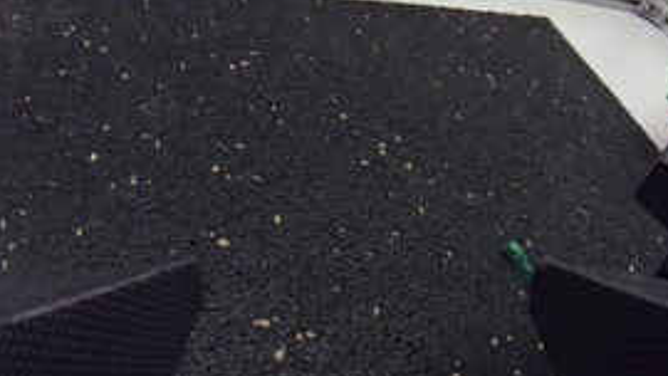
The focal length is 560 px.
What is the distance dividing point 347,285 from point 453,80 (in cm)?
23.9

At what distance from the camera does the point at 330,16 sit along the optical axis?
0.476m

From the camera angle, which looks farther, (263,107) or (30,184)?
(263,107)

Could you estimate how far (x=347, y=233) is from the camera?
0.325 meters

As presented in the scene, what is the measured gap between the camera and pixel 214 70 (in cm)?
38.5

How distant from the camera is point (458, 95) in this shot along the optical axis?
454mm

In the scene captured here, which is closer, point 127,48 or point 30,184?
point 30,184

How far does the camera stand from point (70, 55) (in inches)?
13.77

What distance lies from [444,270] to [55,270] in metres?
0.215

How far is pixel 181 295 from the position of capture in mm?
102

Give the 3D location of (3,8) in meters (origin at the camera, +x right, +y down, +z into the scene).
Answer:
(-0.255, -0.128, 0.359)

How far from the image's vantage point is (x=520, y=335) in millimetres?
309

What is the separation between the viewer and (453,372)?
0.282 m

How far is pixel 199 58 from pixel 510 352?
286 mm

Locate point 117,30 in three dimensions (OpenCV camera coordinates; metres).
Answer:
(-0.162, -0.112, 0.382)

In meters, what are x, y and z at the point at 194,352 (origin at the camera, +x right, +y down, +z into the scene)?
(-0.066, 0.078, 0.251)

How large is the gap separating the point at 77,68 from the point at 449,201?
266mm

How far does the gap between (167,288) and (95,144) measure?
0.246 meters

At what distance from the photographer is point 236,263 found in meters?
0.290

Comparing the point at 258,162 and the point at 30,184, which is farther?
the point at 258,162

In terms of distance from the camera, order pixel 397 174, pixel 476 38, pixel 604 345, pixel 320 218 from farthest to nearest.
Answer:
pixel 476 38 > pixel 397 174 > pixel 320 218 > pixel 604 345

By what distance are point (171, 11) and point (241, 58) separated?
0.249 feet

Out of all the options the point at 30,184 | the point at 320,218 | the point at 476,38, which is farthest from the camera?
the point at 476,38
